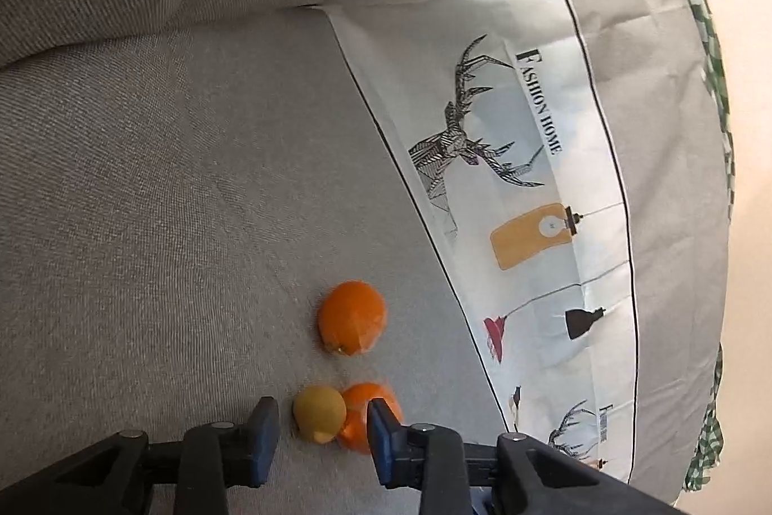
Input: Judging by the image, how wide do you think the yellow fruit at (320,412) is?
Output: It's about 24 millimetres across.
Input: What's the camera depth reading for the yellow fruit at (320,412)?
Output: Somewhere near 187 millimetres.
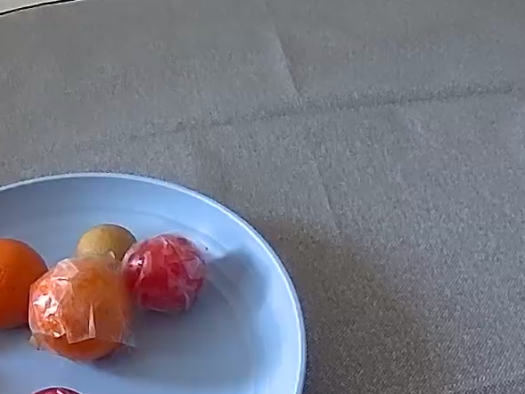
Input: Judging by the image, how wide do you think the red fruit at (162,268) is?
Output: It's about 31 millimetres across.
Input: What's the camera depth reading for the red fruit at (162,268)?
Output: Somewhere near 248 millimetres.
